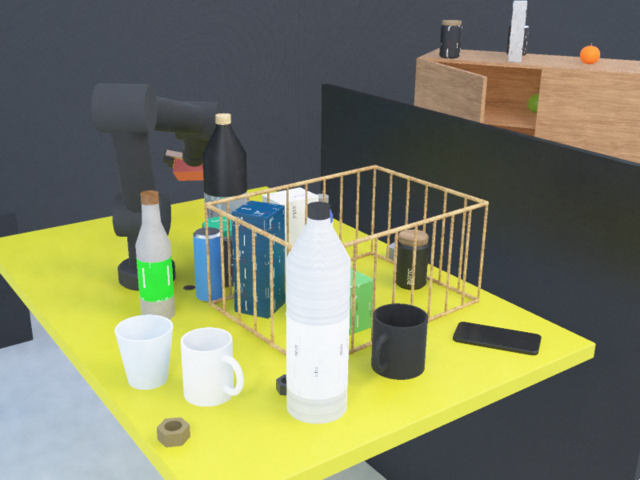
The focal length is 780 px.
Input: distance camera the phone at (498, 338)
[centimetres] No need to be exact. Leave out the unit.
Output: 133
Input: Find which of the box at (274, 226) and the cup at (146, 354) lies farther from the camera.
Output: box
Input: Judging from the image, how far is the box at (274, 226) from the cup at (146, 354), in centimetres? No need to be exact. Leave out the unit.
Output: 34
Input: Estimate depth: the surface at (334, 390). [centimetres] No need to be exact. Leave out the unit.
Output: 109
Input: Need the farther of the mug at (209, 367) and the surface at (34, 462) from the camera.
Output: surface at (34, 462)
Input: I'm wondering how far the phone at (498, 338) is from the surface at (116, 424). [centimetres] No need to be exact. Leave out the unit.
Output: 161
